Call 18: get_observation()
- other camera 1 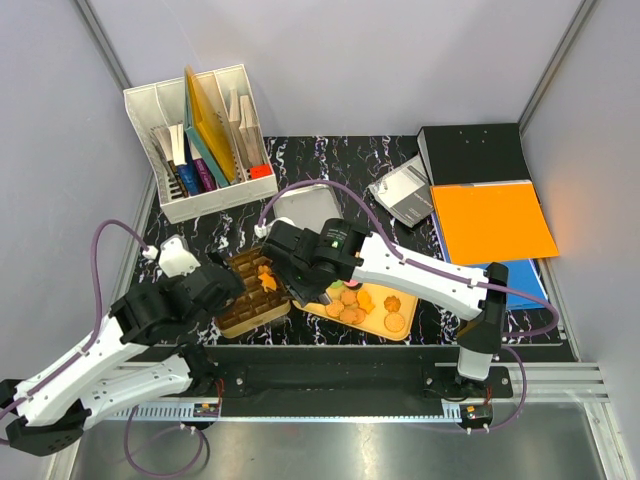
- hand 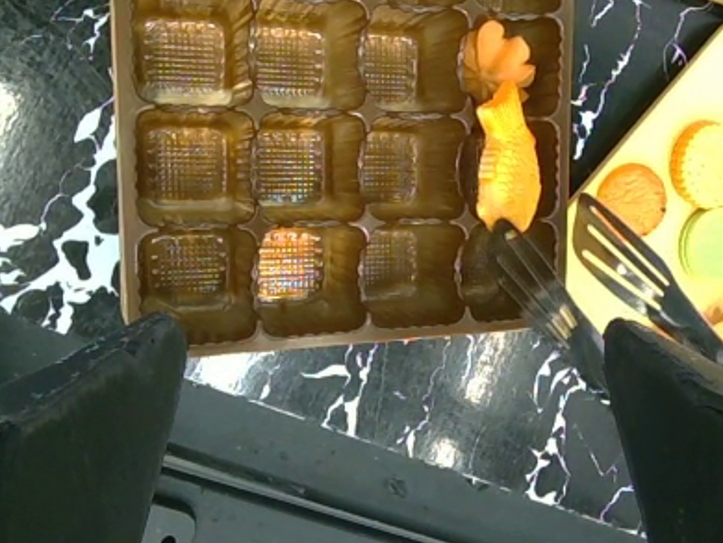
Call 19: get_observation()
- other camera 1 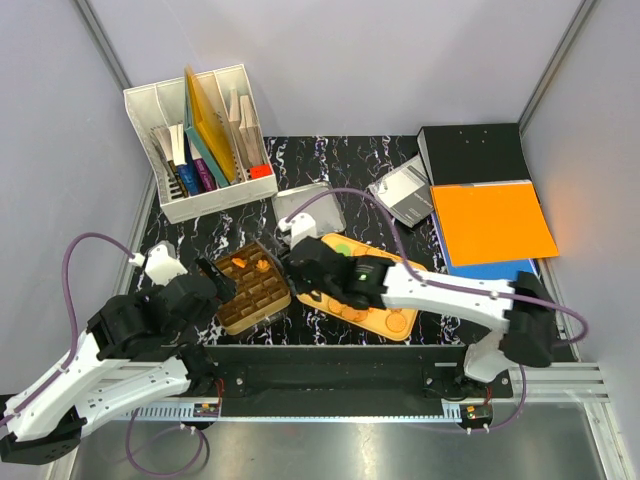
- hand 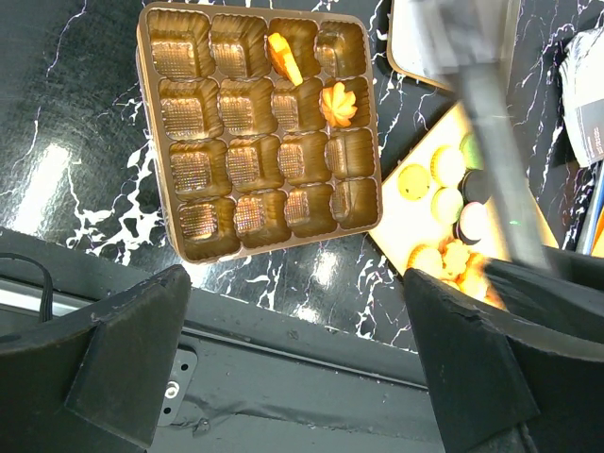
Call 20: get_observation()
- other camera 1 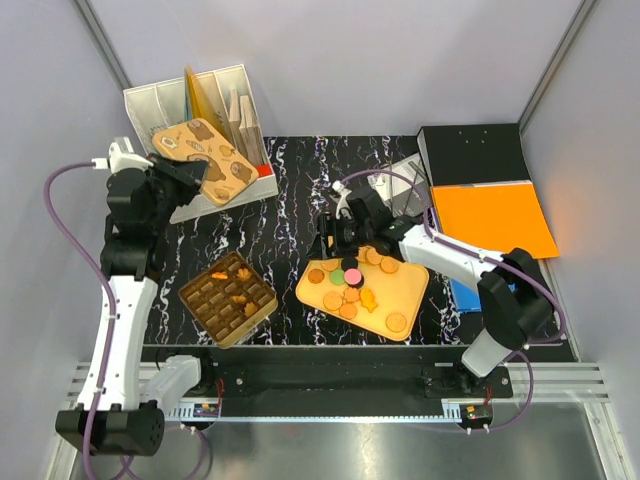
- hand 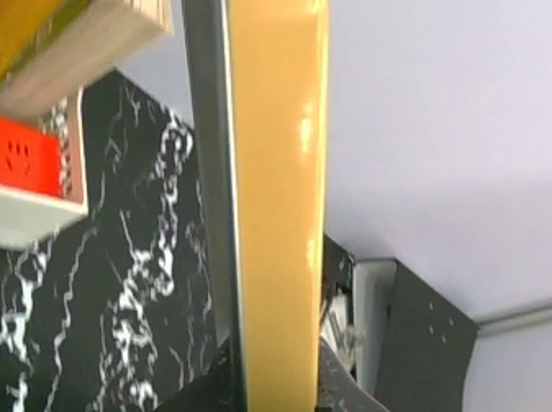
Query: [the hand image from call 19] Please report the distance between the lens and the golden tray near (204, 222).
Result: 309 mm.
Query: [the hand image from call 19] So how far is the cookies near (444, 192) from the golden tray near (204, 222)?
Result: 275 mm.
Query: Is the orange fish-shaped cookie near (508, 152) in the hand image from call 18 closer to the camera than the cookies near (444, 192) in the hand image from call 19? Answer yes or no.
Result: Yes.
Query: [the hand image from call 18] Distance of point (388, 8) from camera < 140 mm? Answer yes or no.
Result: No.
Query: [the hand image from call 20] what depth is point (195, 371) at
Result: 616 mm.
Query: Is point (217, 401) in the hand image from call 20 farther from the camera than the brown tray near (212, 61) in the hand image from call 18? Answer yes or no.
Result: No.
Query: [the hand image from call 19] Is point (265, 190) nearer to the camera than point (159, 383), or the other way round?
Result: Point (159, 383).
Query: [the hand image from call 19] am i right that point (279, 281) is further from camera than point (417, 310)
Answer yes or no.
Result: Yes.
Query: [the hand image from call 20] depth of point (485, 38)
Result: 610 mm.
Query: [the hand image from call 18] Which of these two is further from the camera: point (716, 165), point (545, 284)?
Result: Point (716, 165).
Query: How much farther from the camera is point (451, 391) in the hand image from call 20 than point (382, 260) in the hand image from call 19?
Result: 552 mm.
